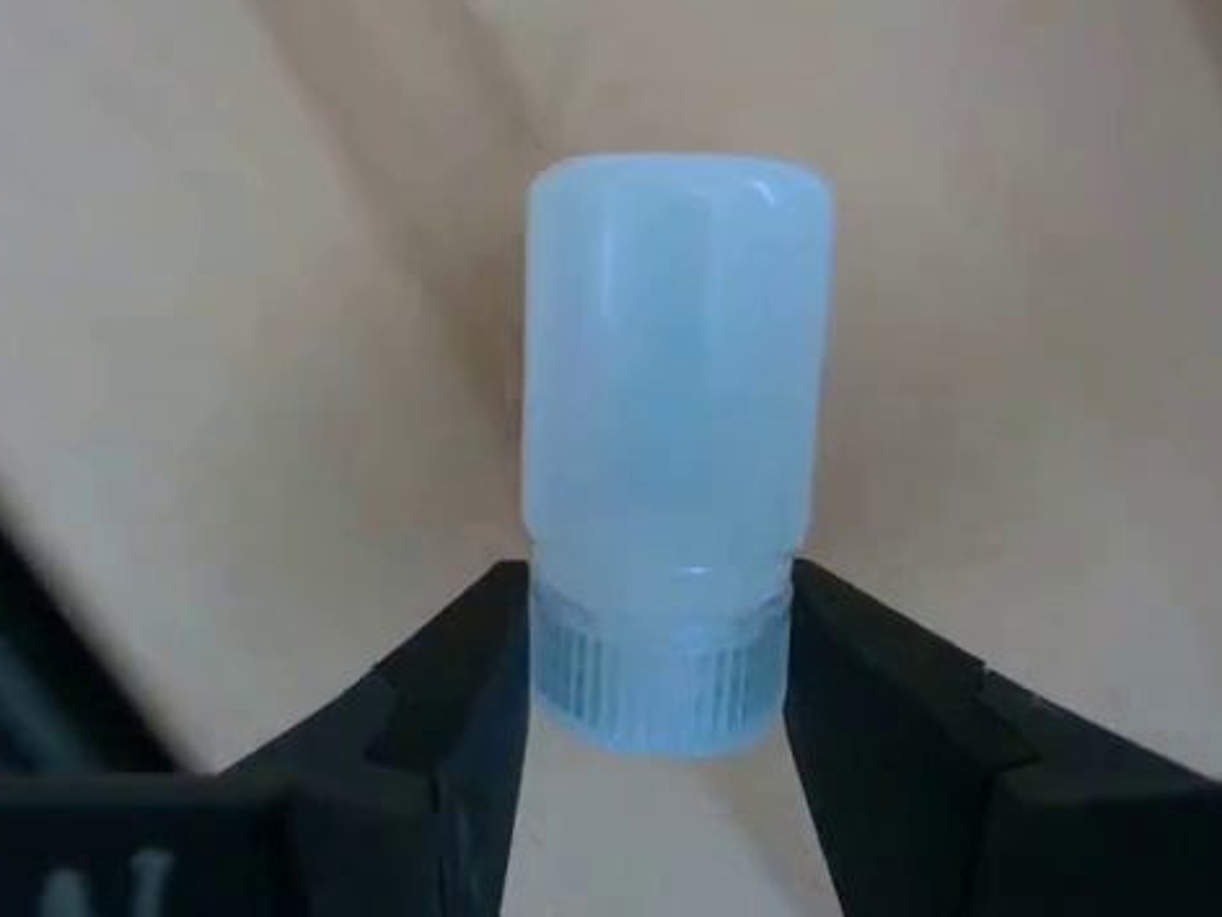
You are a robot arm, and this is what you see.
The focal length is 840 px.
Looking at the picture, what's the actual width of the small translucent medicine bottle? about 3.4 centimeters
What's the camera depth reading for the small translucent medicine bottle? about 8.9 centimeters
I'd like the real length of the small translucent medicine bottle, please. about 6.6 centimeters
